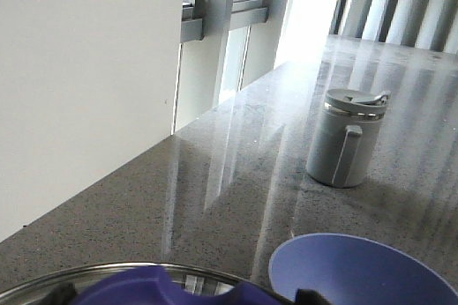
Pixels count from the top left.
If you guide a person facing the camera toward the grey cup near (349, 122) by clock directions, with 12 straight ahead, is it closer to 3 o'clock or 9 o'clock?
9 o'clock
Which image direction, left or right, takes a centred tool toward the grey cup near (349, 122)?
right
